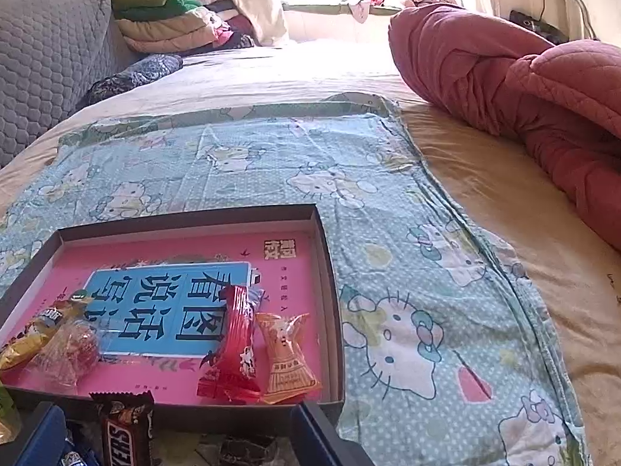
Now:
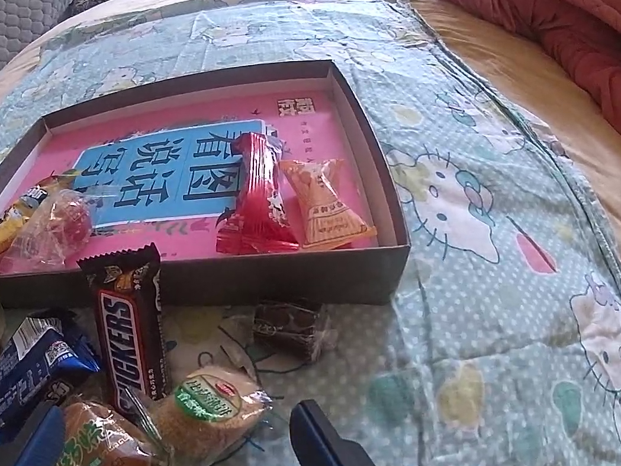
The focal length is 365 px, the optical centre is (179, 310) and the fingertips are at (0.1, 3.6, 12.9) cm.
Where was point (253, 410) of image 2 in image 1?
out of view
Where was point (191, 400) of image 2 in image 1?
out of view
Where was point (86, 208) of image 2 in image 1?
[95, 340]
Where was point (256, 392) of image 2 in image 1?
out of view
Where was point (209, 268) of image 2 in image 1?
[190, 410]
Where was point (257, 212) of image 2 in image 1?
[231, 365]
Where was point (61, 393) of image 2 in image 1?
out of view
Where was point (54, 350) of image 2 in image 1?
[69, 458]
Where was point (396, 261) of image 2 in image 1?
[332, 412]
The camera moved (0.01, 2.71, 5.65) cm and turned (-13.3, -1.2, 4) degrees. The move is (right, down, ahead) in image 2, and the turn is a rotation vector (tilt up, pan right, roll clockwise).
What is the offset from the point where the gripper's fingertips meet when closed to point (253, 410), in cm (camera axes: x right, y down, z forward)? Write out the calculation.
Match in image 1: out of view, so can't triangulate
Depth by eye ≈ 13.2 cm
Right of the camera ≈ 2.8 cm
Down from the camera ≈ 3.8 cm
From the fingertips = (right, down, depth) - fingertips = (2.8, 3.8, 13.2) - (0.1, 3.6, 12.9) = (2.7, 0.2, 0.3) cm
Is that point where the fingertips would close? maybe
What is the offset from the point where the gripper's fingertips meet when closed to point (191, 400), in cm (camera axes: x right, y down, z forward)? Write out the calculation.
Match in image 1: out of view, so can't triangulate
Depth by eye ≈ 13.2 cm
Right of the camera = (x - centre x) × depth / focal length = (191 - 179) × 13.2 / 365 = 0.4 cm
Down from the camera = (y - centre y) × depth / focal length = (400 - 310) × 13.2 / 365 = 3.3 cm
From the fingertips = (right, down, depth) - fingertips = (0.4, 3.3, 13.2) - (0.1, 3.6, 12.9) = (0.3, -0.3, 0.3) cm
Is that point where the fingertips would close? yes
